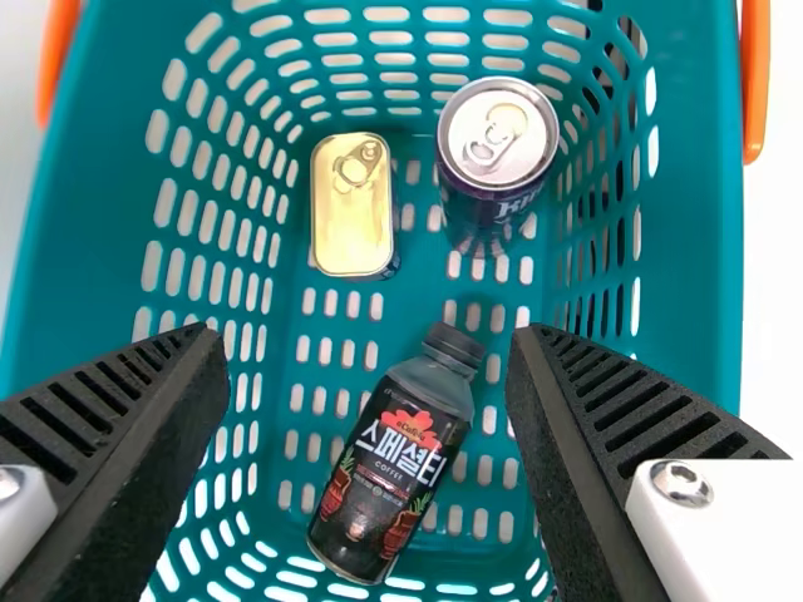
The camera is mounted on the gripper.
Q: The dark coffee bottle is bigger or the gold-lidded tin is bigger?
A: my pick is the dark coffee bottle
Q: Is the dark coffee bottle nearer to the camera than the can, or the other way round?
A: The can.
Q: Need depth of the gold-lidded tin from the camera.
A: Close to 33.3 cm.
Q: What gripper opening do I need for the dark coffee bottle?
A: About 6.1 cm.
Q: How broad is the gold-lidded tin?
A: Looks like 5.6 cm.
